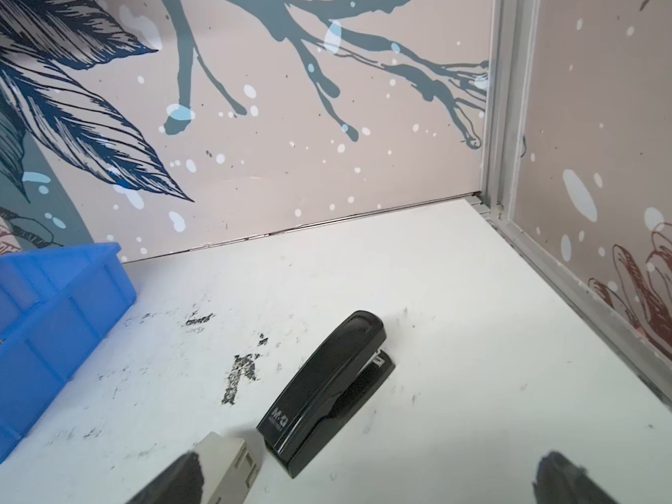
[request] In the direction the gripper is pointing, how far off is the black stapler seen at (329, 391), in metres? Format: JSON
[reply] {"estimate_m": 0.095}
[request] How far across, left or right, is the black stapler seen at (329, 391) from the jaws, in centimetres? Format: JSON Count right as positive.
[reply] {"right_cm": -2.6}
